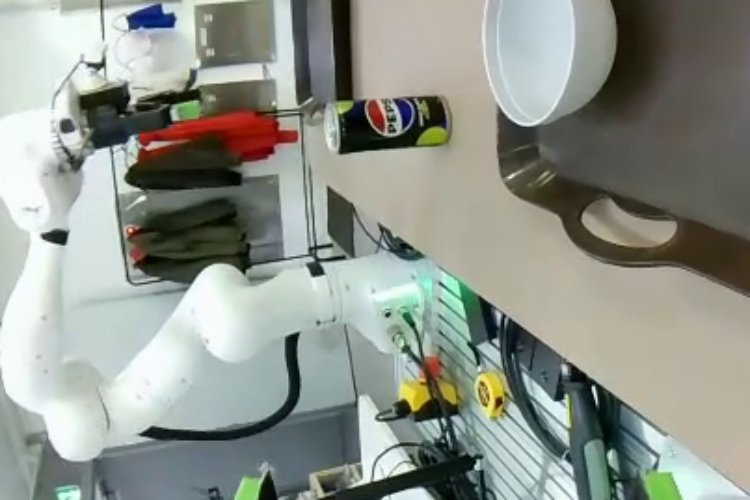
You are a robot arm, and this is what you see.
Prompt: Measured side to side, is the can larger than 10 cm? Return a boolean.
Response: false

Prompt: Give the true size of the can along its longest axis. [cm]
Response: I'd guess 12.1 cm.

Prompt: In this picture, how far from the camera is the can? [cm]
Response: That's 61.3 cm.

